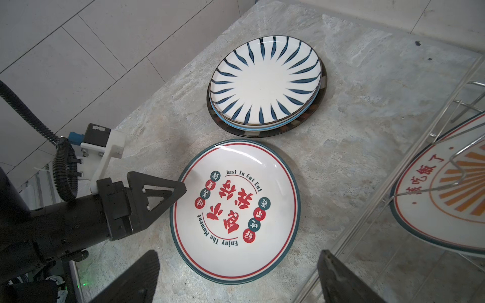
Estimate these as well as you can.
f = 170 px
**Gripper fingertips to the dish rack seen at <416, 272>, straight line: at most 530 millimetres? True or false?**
true

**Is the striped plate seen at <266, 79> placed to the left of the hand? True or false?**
false

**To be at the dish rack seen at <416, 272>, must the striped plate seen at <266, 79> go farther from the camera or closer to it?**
closer

